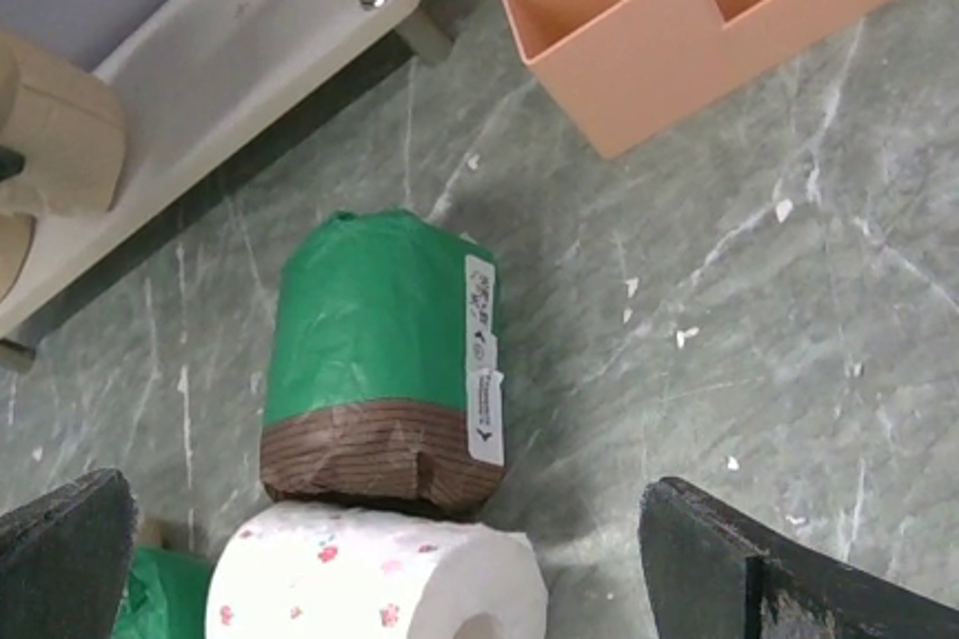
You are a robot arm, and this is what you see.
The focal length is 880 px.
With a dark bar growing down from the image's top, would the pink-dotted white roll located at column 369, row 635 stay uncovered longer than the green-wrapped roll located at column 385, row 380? yes
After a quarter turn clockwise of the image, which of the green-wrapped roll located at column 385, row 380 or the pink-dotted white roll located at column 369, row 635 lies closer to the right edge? the green-wrapped roll
